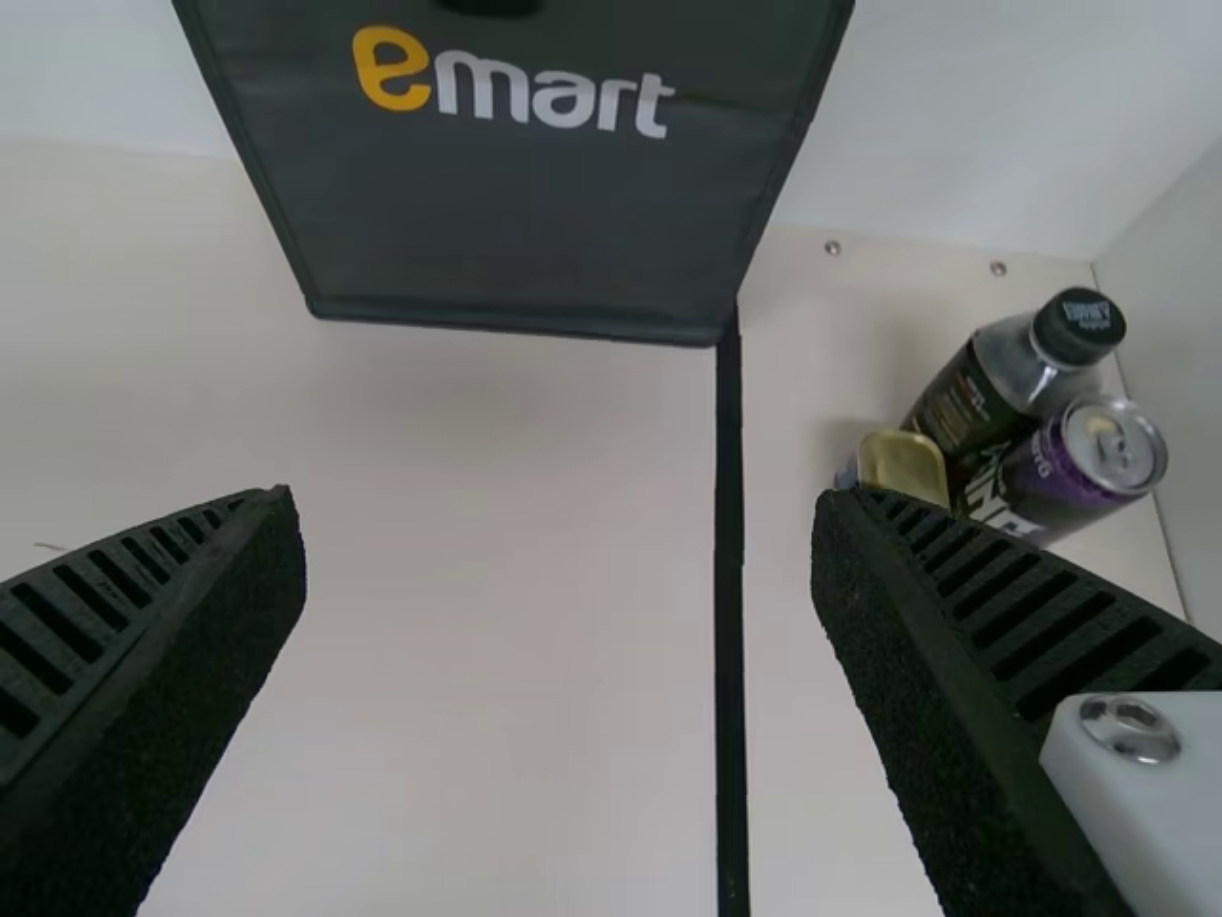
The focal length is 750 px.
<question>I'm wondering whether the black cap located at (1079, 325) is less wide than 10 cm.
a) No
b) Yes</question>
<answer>b) Yes</answer>
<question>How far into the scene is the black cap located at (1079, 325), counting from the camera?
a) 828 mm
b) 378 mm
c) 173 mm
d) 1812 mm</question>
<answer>b) 378 mm</answer>
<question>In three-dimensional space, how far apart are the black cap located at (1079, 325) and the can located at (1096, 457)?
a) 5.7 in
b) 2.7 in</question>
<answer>b) 2.7 in</answer>
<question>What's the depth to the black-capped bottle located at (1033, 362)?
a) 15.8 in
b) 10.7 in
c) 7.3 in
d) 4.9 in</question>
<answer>a) 15.8 in</answer>
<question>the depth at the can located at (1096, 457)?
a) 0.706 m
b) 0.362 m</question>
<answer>b) 0.362 m</answer>
